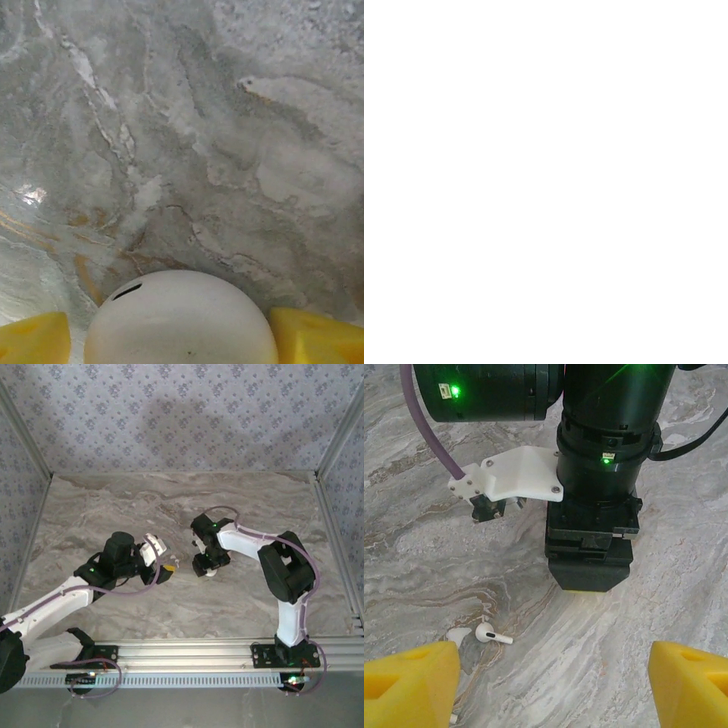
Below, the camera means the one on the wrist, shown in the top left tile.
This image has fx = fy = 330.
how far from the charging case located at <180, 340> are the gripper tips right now roughly 2.1 centimeters
